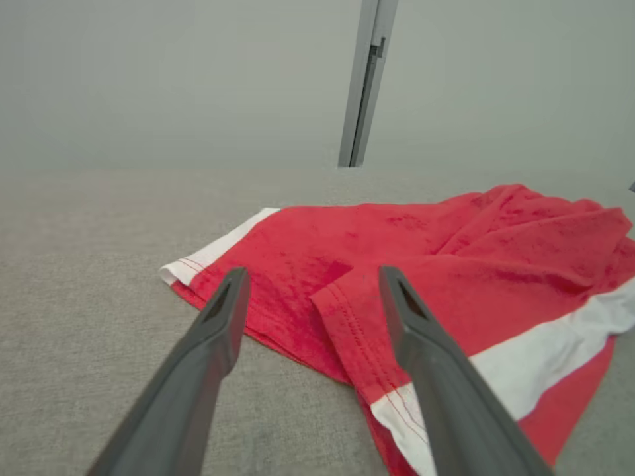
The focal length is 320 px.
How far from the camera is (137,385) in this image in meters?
0.172

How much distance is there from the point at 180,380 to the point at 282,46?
26.06 inches

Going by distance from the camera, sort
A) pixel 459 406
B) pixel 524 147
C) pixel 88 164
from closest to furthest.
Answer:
pixel 459 406 < pixel 88 164 < pixel 524 147

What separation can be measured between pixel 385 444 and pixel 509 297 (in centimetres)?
12.7

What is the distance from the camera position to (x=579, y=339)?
0.200 meters

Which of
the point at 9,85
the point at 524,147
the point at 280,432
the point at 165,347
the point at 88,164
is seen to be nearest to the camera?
the point at 280,432

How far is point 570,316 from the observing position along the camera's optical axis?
215 mm

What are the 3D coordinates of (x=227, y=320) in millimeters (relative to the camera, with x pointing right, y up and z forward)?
(-23, -21, 82)

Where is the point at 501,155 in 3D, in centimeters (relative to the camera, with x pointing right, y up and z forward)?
(49.1, 22.2, 85.8)

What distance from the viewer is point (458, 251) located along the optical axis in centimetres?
24.6

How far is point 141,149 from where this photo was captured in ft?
2.136

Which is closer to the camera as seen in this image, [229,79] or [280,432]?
[280,432]

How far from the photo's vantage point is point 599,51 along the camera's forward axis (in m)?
0.738

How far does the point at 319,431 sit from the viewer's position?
166mm

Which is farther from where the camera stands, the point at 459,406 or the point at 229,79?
the point at 229,79

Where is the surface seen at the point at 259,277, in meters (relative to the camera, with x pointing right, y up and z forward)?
(-0.040, -0.028, 0.224)

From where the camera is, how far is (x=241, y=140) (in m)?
0.687

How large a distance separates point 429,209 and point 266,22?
496 millimetres

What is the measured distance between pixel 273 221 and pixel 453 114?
0.677 m

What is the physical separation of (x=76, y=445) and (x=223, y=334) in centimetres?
13.8

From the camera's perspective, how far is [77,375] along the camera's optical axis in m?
0.173

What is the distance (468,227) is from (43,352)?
303mm
